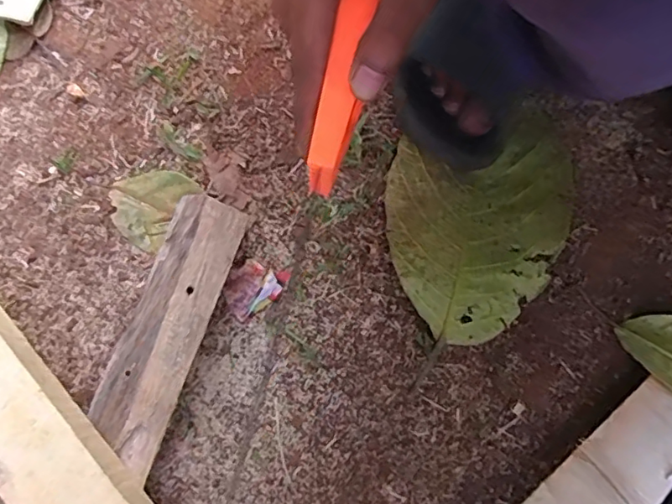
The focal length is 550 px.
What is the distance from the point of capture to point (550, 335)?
0.45 m

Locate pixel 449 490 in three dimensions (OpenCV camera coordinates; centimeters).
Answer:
(8.2, 17.5, 40.2)

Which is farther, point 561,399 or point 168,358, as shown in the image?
point 561,399

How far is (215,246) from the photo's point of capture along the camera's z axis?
0.39 meters

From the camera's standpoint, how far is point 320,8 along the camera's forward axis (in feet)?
0.91

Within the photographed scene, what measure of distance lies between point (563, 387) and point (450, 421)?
0.09 meters

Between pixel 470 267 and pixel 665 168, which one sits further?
pixel 665 168

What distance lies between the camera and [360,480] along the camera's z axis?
39.9 centimetres

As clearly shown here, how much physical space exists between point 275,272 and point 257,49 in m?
0.21

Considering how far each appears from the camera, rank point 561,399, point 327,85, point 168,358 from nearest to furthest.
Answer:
point 327,85, point 168,358, point 561,399

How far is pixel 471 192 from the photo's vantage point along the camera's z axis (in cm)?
47.6

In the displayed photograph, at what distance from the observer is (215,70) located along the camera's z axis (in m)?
0.49

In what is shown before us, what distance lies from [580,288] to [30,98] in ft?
1.61

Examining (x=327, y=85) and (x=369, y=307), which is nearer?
(x=327, y=85)

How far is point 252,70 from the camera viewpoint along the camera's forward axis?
0.49 metres

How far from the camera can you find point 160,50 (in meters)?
0.49

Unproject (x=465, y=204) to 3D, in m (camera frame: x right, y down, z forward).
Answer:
(0.107, -0.039, 0.471)

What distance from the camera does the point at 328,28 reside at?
282mm

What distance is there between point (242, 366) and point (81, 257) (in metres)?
0.16

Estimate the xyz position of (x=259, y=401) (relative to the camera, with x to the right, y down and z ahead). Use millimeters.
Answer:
(-58, 113, 407)

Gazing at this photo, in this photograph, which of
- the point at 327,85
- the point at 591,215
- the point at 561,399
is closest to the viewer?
the point at 327,85

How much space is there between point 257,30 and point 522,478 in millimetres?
433

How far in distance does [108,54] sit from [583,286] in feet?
1.48
